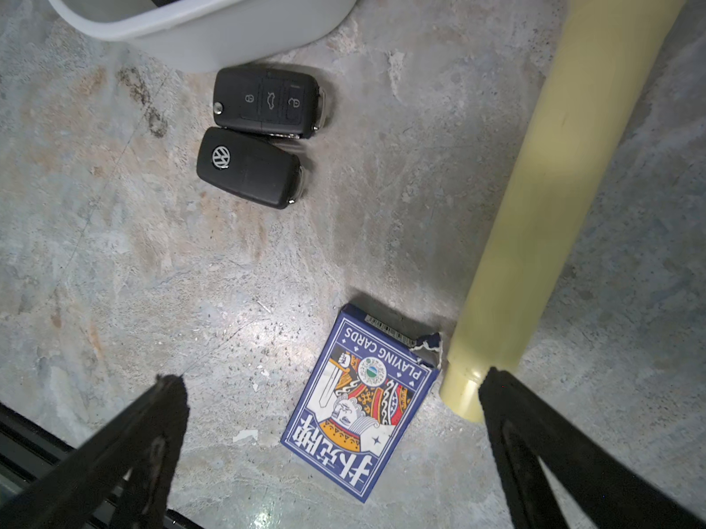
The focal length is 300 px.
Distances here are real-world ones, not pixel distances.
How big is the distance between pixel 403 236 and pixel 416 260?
0.051 ft

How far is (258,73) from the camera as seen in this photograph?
17.2cm

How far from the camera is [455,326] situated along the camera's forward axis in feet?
0.588

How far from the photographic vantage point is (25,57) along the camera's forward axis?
0.224 metres

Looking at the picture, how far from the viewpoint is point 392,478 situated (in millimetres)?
185

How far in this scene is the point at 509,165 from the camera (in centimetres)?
17.2

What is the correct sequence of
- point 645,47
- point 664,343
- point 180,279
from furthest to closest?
point 180,279, point 664,343, point 645,47

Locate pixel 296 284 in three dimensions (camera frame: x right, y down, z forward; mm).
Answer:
(-37, 12, 192)

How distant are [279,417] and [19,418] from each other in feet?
0.809

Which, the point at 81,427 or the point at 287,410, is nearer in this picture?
the point at 287,410

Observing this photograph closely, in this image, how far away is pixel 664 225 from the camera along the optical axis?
0.536 ft

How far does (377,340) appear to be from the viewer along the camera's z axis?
0.165 meters

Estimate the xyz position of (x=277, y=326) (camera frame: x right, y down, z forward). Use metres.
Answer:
(-0.050, 0.038, 0.194)

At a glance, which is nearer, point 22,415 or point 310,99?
point 310,99

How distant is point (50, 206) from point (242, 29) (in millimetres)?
217

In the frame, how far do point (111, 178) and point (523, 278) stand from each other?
28.2cm

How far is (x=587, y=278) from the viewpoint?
0.169 m

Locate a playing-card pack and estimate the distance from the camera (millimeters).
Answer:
(359,402), 168 millimeters
